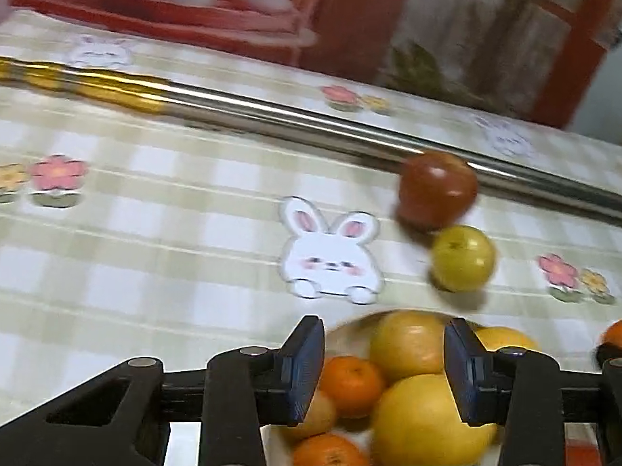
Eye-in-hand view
For a two-finger grasp, how wide is the apple at (x=437, y=187)? Tell me briefly.
Looks like 6.0 cm.
Q: distance between the apple at (x=437, y=187) and the fruit plate at (x=350, y=339)? Tell me briefly.
Best guess: 14.4 cm.
I'd like to know which is nearer the camera: the fruit plate at (x=350, y=339) or the apple at (x=437, y=187). Tell me briefly.
I'd say the fruit plate.
Camera-to-small fruit at (x=354, y=385) range? Tell me briefly.
Close to 24.6 cm.
